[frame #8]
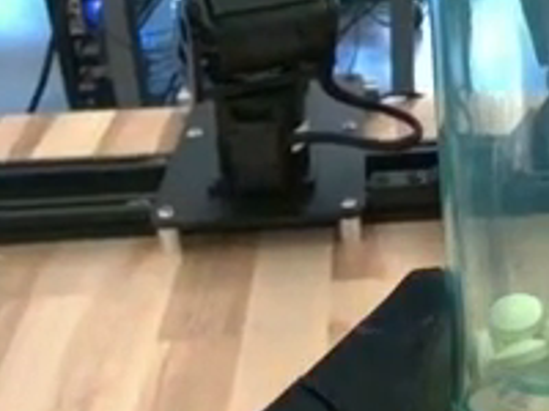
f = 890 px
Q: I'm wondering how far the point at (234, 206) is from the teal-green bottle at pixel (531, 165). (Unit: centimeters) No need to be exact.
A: About 46 cm apart.
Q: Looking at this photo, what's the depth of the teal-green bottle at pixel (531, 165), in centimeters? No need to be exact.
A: The teal-green bottle at pixel (531, 165) sits about 9 cm away.
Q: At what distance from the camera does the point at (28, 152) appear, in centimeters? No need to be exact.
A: Looks like 68 cm.
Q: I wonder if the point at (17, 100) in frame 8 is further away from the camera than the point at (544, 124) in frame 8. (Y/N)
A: Y.
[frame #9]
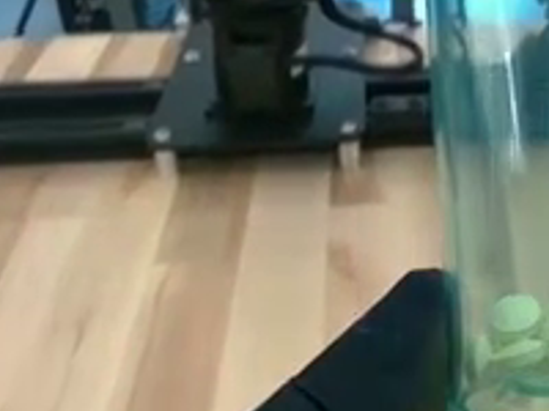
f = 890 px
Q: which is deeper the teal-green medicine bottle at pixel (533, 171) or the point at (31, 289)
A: The point at (31, 289) is the more distant one.
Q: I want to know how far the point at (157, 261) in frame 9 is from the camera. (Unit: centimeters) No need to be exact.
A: The depth is 47 cm.
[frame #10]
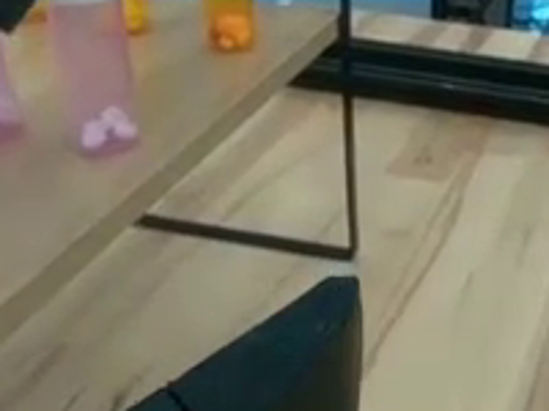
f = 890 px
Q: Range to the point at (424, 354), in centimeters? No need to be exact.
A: Close to 44 cm.
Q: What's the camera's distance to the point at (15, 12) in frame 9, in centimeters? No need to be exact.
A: It's about 280 cm away.
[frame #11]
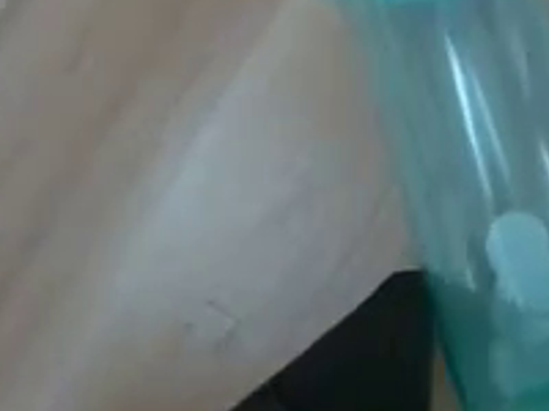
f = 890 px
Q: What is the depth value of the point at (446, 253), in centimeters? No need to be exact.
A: The depth is 10 cm.
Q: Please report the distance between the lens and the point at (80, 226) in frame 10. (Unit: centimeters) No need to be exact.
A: Estimated at 28 cm.
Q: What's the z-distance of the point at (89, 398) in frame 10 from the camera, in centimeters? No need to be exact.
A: It's 44 cm away.
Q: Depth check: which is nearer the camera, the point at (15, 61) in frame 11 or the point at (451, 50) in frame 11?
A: The point at (451, 50) in frame 11 is closer to the camera.
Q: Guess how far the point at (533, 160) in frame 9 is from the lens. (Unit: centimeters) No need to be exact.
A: Roughly 9 cm.
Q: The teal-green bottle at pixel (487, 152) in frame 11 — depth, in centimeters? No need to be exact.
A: About 10 cm.
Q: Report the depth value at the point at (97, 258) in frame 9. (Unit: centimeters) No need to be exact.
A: The point at (97, 258) in frame 9 sits about 48 cm away.
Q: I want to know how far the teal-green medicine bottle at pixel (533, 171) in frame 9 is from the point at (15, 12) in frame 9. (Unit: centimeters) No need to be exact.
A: 287 cm
